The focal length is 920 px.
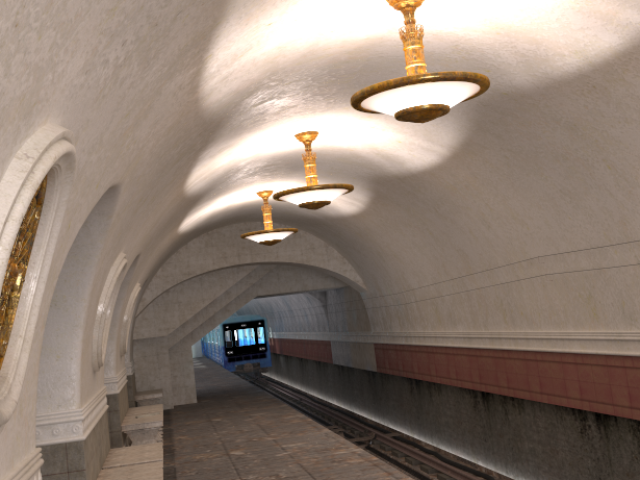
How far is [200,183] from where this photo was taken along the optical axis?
12.0 meters

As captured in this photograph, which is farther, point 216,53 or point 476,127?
point 476,127

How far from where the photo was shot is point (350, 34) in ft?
24.4

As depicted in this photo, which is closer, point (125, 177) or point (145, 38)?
point (145, 38)

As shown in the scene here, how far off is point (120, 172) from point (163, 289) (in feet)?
47.1

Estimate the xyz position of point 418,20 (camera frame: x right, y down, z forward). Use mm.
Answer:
(791, -1756, 7310)

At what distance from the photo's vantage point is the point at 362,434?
2062 cm

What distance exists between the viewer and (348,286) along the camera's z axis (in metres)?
24.2

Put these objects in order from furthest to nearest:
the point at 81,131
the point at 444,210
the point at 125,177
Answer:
1. the point at 444,210
2. the point at 125,177
3. the point at 81,131

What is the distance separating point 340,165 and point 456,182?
213cm

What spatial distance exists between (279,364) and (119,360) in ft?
88.5

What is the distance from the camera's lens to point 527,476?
1351cm

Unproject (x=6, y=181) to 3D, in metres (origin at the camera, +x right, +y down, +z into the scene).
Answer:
(-1.07, -0.20, 3.13)

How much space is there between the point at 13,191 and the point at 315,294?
24584 mm

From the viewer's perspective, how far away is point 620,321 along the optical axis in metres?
10.0

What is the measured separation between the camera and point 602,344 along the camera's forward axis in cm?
1049

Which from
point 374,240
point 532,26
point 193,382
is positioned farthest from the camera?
point 193,382

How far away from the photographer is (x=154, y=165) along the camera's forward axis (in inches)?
304

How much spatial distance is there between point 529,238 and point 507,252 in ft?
2.94

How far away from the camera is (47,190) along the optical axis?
389 cm

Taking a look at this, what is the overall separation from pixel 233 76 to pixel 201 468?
6563 millimetres

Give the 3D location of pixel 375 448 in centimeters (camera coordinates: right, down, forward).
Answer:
(112, 424, 1913)

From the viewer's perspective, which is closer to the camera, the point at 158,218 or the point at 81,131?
the point at 81,131
